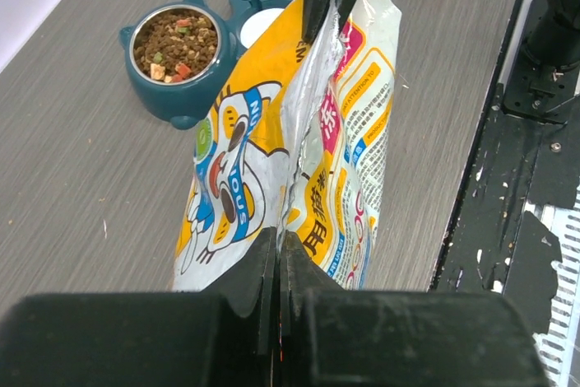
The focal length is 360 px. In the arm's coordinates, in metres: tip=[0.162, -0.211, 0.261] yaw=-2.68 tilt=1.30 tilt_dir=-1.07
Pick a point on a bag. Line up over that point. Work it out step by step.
Bag: pixel (250, 157)
Where the gripper would land: (314, 306)
Offset right in the picture ≈ -0.016 m
Offset up in the picture ≈ 0.048 m
Picture right, in the arm's axes = (cos(yaw), sin(yaw)) = (cos(-2.68), sin(-2.68)) = (-0.895, -0.445)
Picture up, in the arm's axes = (-sin(yaw), cos(yaw)) = (0.445, -0.895)
Move = offset right × picture right + offset up × picture up = -0.016 × (-0.895, -0.445) + 0.048 × (0.445, -0.895) = (0.036, -0.036) m
Goal = tip + move = (0.162, -0.211) + (0.036, -0.036) = (0.198, -0.247) m
Distance to move = √(0.036² + (-0.036)²) = 0.051 m
Lined up to begin with (within 0.02 m)? 0.051 ≥ 0.02, so no
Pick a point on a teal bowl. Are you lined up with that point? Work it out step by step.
Teal bowl: pixel (180, 104)
Where the gripper would land: (314, 306)
Offset right in the picture ≈ -0.158 m
Offset up in the picture ≈ 0.244 m
Picture right, in the arm's axes = (cos(yaw), sin(yaw)) = (cos(-2.68), sin(-2.68)) = (-0.895, -0.445)
Picture up, in the arm's axes = (-sin(yaw), cos(yaw)) = (0.445, -0.895)
Move = offset right × picture right + offset up × picture up = -0.158 × (-0.895, -0.445) + 0.244 × (0.445, -0.895) = (0.250, -0.148) m
Goal = tip + move = (0.162, -0.211) + (0.250, -0.148) = (0.412, -0.359) m
Distance to move = √(0.250² + (-0.148)²) = 0.291 m
Lined up (within 0.02 m)? 0.291 ≥ 0.02, so no
